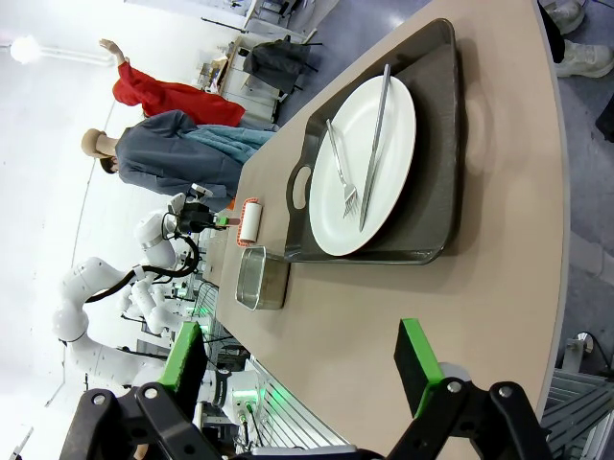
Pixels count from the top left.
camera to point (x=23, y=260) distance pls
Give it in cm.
Depth: 361.0 cm.
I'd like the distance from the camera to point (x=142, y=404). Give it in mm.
Close to 89 mm.
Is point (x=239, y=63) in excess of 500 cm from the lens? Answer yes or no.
no
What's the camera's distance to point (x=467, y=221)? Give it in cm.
30.0 cm from the camera.
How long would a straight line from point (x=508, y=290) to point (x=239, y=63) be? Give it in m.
My estimate is 4.578 m.
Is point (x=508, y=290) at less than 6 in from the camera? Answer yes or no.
no
